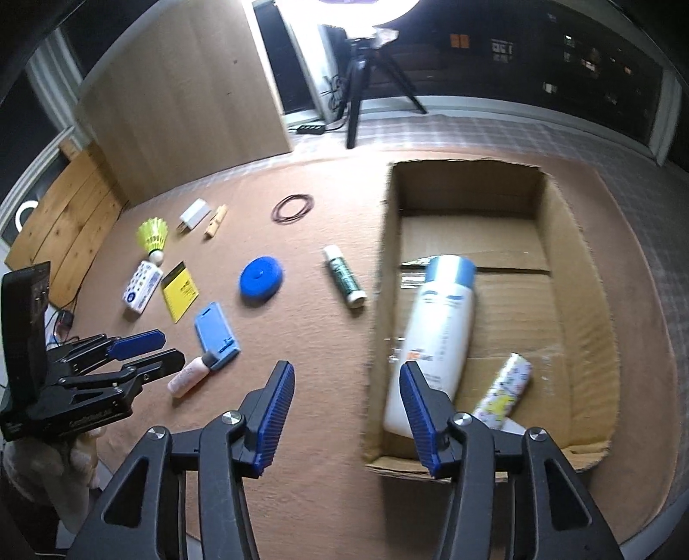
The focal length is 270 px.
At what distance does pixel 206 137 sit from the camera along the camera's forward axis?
40.5cm

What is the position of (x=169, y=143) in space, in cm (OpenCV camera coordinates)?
(-38.8, -34.2, 41.3)

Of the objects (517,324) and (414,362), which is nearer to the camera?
(414,362)

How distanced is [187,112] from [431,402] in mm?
597

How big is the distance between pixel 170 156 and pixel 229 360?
20.23 inches

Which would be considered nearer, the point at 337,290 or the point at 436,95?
the point at 337,290

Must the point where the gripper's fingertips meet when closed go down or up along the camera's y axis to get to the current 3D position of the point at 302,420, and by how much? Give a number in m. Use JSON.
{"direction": "down", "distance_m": 0.063}

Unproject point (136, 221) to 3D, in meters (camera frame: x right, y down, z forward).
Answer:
(-0.533, -0.199, 0.500)

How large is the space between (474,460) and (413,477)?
7.1 centimetres

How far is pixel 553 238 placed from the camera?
193 mm

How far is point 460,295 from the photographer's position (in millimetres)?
184

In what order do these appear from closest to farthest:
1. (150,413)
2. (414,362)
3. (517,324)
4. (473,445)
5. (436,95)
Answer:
(473,445) → (414,362) → (517,324) → (150,413) → (436,95)

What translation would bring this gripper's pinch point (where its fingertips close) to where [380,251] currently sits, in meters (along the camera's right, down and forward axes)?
(0.023, -0.070, 0.056)

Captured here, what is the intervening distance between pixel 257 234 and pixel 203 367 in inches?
7.06

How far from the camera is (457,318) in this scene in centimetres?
17.6

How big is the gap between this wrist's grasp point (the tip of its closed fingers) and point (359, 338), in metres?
0.097

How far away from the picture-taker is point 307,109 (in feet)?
1.558

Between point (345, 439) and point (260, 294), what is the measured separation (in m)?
0.161

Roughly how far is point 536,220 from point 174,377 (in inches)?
17.18

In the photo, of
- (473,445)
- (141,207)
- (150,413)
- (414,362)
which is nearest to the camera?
(473,445)

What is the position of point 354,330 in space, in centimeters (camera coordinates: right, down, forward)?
(0.7, 2.7, 23.1)

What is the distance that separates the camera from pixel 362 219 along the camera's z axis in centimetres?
29.3

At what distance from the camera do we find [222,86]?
1.050 feet

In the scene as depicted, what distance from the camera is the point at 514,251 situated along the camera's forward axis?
0.221m

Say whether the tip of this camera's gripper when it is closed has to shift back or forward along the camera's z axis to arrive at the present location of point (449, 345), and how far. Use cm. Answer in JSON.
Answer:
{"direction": "forward", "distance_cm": 3.9}

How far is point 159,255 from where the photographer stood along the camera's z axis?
0.350 m

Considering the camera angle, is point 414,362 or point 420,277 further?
point 420,277
